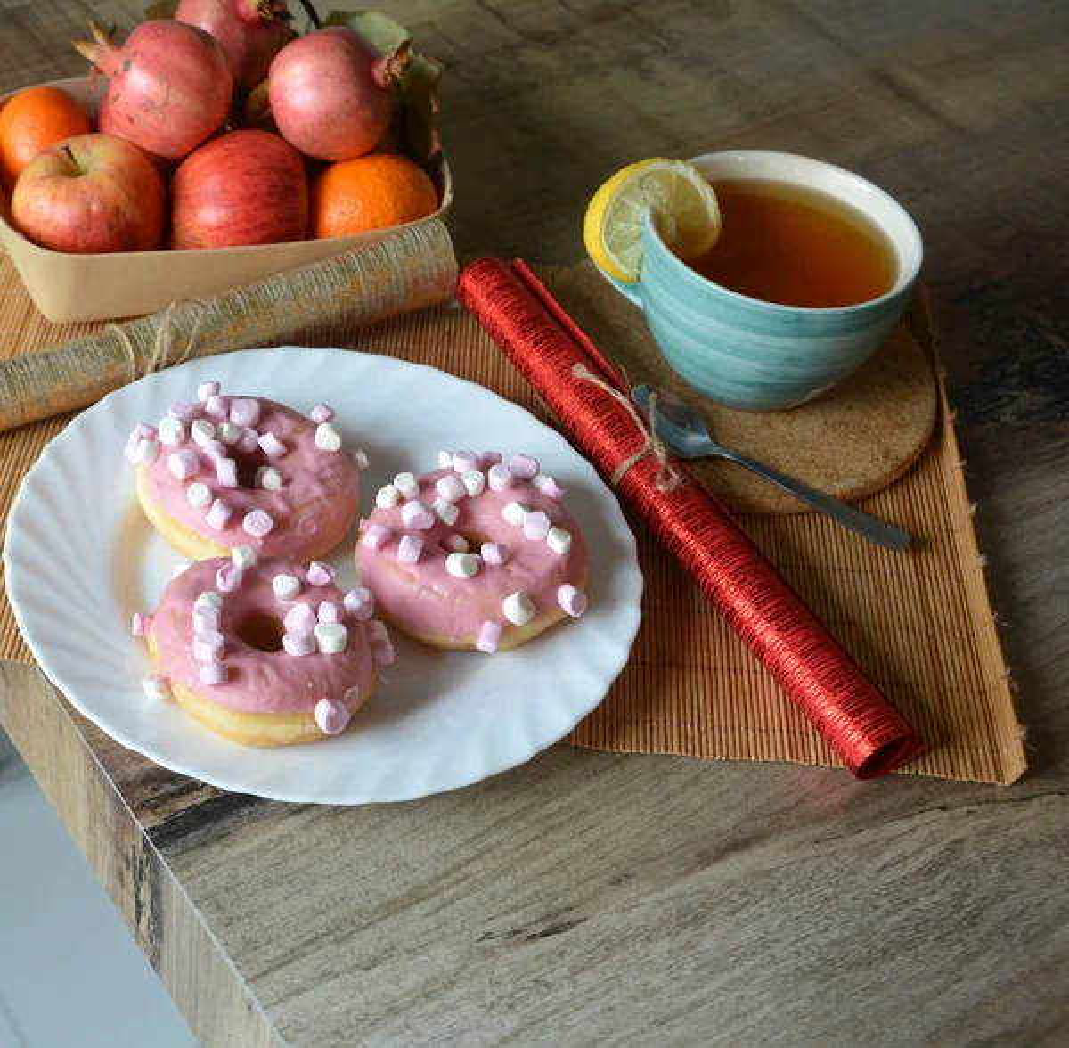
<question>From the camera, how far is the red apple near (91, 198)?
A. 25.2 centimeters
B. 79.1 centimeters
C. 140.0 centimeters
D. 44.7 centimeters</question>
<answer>B. 79.1 centimeters</answer>
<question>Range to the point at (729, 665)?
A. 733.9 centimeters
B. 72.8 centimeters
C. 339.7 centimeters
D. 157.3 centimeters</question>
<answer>B. 72.8 centimeters</answer>
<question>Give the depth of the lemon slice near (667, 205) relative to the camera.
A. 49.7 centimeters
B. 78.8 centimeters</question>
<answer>B. 78.8 centimeters</answer>
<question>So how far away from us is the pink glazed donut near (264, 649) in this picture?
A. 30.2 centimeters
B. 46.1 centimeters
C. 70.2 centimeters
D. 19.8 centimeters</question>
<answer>C. 70.2 centimeters</answer>
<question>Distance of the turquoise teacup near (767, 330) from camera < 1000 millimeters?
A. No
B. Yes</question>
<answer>B. Yes</answer>
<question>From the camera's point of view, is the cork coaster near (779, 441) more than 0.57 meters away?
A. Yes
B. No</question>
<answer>A. Yes</answer>
